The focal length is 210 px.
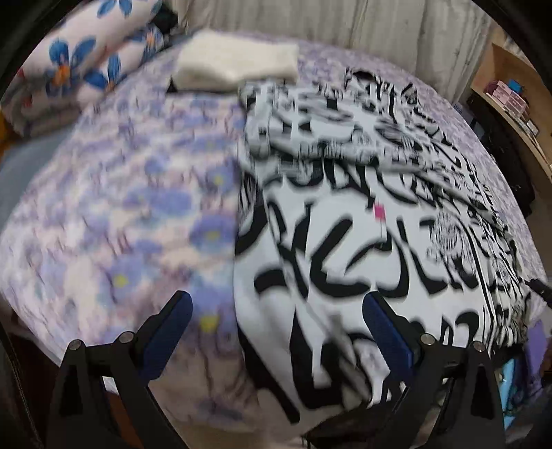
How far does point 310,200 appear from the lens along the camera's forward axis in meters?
0.214

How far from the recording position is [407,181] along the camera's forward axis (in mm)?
286

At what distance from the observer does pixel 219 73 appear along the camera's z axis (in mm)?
325

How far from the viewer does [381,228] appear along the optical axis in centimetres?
20.2

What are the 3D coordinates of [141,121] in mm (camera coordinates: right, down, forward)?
(-240, -204, 289)

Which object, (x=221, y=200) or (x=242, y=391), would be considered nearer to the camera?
(x=242, y=391)

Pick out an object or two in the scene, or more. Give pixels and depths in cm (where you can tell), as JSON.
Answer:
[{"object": "folded cream cloth", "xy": [238, 62], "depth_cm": 33.6}, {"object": "wooden shelf", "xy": [510, 96]}, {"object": "purple flowered sheet", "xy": [120, 214], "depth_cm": 18.3}]

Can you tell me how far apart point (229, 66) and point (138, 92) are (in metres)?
0.246

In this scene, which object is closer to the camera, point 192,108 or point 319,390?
point 319,390

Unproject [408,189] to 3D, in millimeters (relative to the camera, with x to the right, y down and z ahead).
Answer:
(201, -67, 269)

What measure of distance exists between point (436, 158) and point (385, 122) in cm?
12.7

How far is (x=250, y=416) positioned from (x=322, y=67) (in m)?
0.807

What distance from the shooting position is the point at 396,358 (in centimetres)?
6.4

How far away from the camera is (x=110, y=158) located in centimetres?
23.5

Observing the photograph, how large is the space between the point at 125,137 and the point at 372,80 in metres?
0.621

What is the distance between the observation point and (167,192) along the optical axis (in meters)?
0.212

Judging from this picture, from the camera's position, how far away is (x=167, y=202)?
0.203 meters

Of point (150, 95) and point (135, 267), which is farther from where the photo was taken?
point (150, 95)
